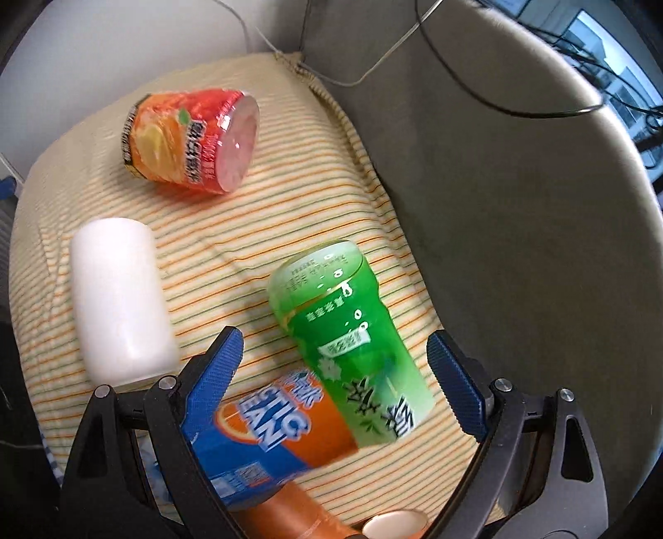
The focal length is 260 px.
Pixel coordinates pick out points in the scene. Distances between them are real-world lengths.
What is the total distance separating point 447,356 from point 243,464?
110mm

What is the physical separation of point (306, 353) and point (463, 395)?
0.086 m

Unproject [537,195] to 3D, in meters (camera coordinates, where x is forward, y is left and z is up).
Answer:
(0.126, -0.138, 0.046)

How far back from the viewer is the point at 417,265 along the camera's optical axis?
231mm

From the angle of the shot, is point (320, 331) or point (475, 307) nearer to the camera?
point (320, 331)

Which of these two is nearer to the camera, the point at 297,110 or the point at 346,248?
the point at 346,248

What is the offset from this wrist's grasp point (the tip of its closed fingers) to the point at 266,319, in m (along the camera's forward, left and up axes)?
(0.049, 0.049, -0.004)

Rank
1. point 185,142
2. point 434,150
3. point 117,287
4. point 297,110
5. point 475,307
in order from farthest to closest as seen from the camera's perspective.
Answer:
1. point 297,110
2. point 475,307
3. point 434,150
4. point 185,142
5. point 117,287

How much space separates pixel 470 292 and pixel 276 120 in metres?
0.262

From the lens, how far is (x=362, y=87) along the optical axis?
0.232 m

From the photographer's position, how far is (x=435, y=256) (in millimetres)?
231

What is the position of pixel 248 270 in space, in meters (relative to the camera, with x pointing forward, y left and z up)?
(0.187, 0.064, -0.006)

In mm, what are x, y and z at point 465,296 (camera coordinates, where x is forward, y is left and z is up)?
(217, -126, -32)

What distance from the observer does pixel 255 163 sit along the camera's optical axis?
0.219m

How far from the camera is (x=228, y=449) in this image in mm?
95

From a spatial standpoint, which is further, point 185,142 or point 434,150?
point 434,150

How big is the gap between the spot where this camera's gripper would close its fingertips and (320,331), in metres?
0.008

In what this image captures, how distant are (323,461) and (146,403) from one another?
93mm

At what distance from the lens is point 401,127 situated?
0.211 m

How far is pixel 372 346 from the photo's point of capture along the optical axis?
126mm

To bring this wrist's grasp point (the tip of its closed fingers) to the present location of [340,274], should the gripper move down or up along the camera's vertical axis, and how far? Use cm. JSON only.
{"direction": "up", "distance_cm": 3.1}

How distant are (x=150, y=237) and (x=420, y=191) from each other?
22.6cm

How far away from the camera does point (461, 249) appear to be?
0.208 m

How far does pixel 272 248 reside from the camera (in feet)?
0.645

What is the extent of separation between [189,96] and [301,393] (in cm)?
20.7

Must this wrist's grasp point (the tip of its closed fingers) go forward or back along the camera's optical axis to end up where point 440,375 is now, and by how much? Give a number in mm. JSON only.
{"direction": "back", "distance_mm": 36}

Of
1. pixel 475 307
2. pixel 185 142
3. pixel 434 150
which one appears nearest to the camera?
pixel 185 142
